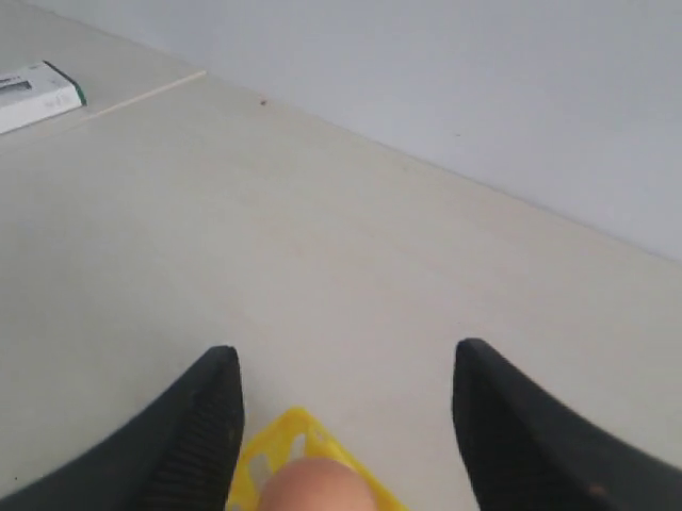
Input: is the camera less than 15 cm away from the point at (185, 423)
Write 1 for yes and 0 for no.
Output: 1
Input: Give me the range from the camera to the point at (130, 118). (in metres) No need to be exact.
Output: 0.56 m
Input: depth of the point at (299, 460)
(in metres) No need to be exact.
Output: 0.19 m
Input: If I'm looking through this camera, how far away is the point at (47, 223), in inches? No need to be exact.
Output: 17 in
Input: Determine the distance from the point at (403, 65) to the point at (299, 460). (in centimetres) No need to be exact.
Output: 30 cm
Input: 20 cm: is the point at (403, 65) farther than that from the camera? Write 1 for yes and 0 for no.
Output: 1
